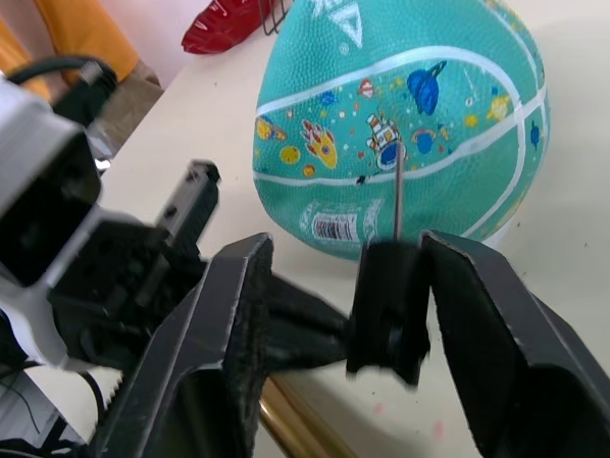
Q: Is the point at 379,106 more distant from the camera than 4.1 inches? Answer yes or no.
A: yes
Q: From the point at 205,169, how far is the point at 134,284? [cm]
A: 6.9 centimeters
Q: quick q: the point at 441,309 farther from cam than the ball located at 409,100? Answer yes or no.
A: no
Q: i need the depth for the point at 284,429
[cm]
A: 23.7 centimeters
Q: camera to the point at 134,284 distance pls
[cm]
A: 14.3 centimeters
